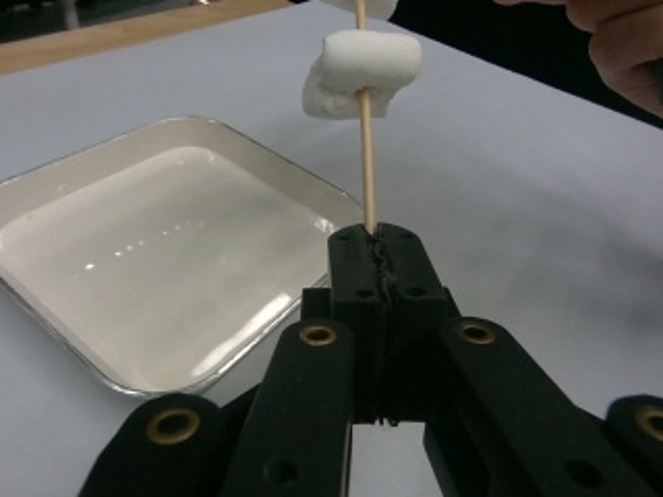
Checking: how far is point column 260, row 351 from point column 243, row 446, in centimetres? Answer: 14.2 centimetres
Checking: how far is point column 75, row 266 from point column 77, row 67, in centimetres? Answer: 20.9 centimetres
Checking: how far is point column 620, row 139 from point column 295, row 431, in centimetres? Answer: 45.7 centimetres
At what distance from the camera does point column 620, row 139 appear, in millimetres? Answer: 406 millimetres
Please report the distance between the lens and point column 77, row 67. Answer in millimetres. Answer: 335 millimetres
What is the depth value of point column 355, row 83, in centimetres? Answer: 11.9 centimetres
